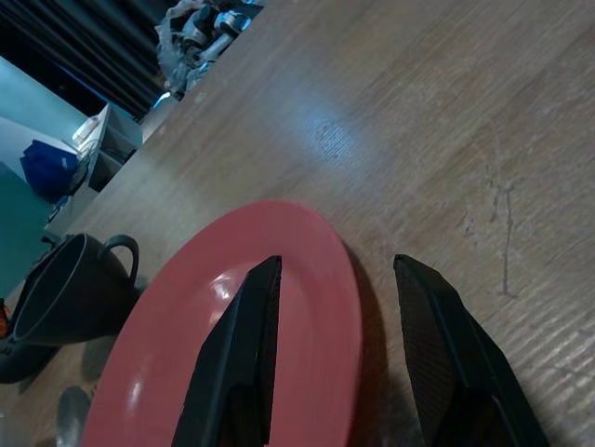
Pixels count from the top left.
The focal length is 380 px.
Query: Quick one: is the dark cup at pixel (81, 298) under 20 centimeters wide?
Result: Yes
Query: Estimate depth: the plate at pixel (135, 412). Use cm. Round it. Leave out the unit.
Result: 22
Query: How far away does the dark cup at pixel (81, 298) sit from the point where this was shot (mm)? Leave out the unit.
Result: 275
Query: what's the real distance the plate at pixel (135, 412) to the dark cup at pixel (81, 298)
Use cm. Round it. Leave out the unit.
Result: 10
